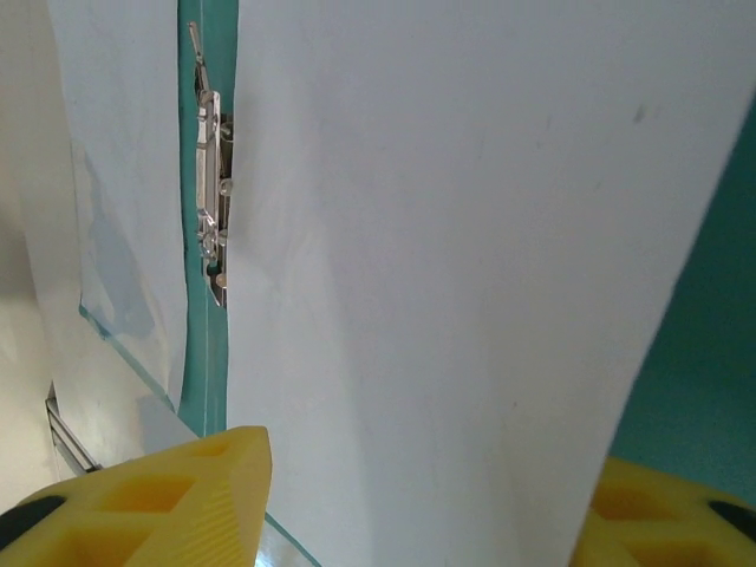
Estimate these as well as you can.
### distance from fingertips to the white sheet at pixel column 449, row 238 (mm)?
The white sheet at pixel column 449, row 238 is 70 mm away.

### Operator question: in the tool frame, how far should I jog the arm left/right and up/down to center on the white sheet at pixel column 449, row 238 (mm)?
Go 20 mm right and 21 mm up.

